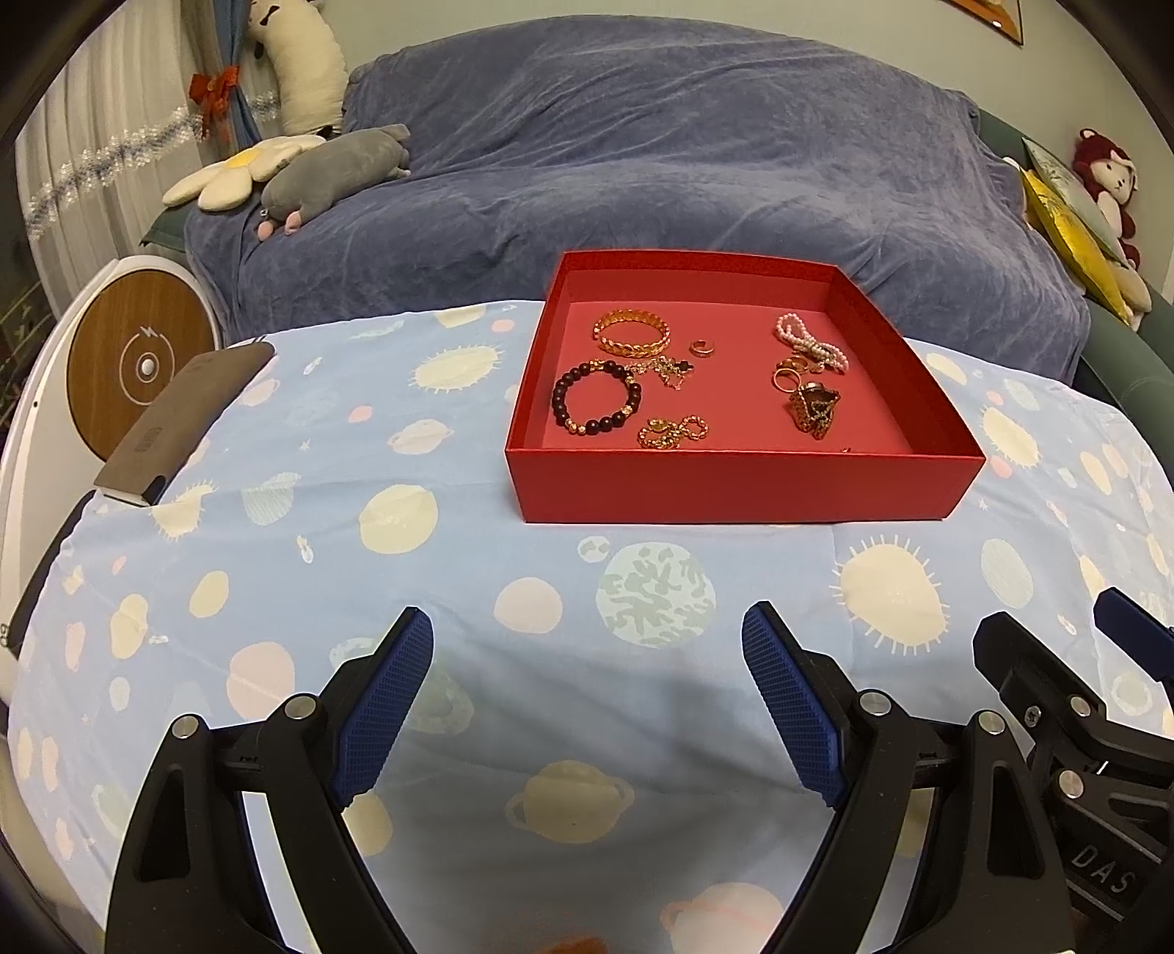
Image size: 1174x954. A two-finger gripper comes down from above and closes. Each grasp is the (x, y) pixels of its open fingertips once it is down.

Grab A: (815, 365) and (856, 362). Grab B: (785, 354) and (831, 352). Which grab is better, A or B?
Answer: B

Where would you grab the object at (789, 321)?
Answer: [[762, 343], [817, 337]]

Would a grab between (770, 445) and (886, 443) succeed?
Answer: No

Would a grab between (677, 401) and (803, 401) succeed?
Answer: No

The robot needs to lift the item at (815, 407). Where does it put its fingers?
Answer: [[759, 385], [862, 435]]

